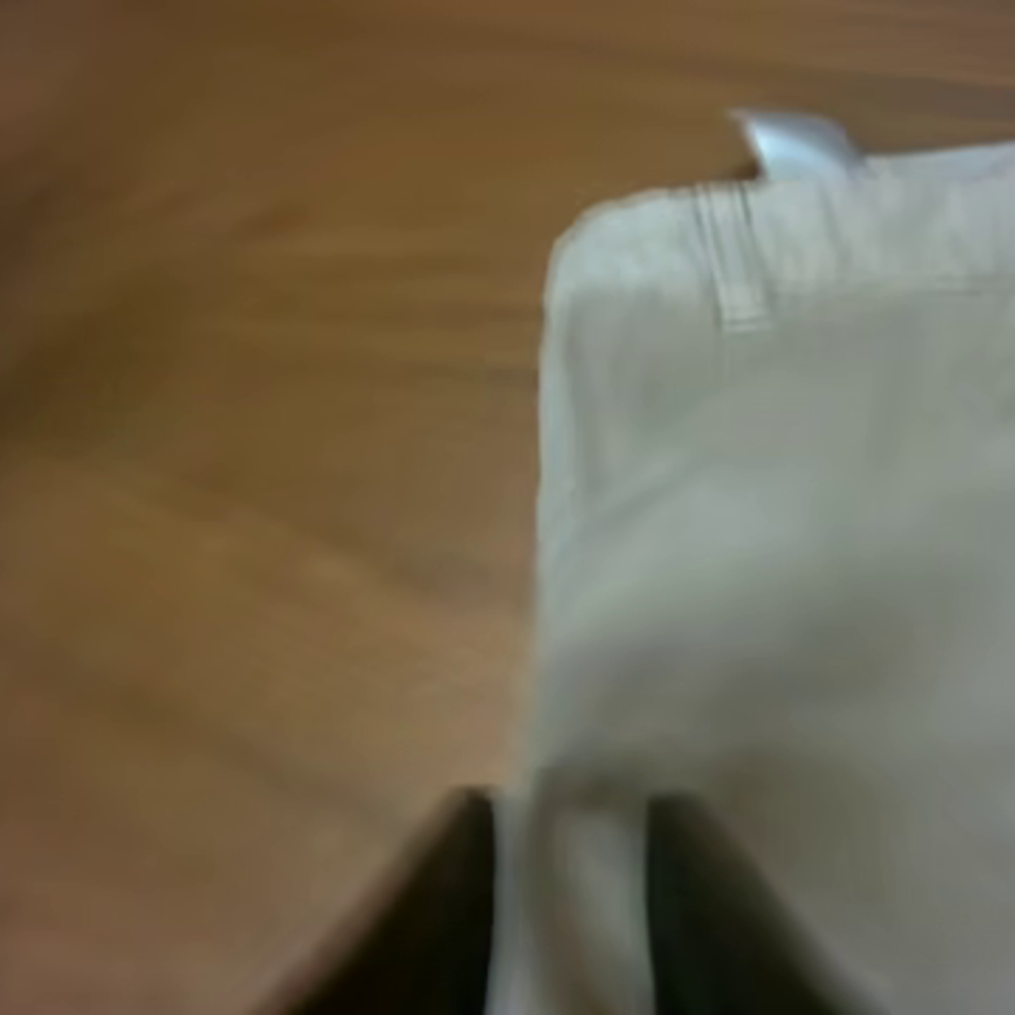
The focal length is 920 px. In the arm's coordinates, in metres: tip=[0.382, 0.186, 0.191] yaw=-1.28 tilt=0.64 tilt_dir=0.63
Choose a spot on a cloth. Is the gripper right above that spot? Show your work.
Cloth: pixel (1010, 506)
Going straight down, the gripper lands at: (718, 724)
Error right in the image ≈ 0.082 m
Error up in the image ≈ 0.062 m
Image right, in the arm's axes = (cos(yaw), sin(yaw)) = (cos(-1.28), sin(-1.28)) = (0.287, -0.958)
Image up, in the arm's axes = (-sin(yaw), cos(yaw)) = (0.958, 0.287)
Move = error right · image right + error up · image up = 0.082 · (0.287, -0.958) + 0.062 · (0.958, 0.287) = (0.083, -0.061) m
Target = tip + move = (0.382, 0.186) + (0.083, -0.061) = (0.465, 0.125) m
Distance to move = √(0.083² + (-0.061)²) = 0.103 m
Lined up (within 0.02 m)? 0.103 ≥ 0.02, so no
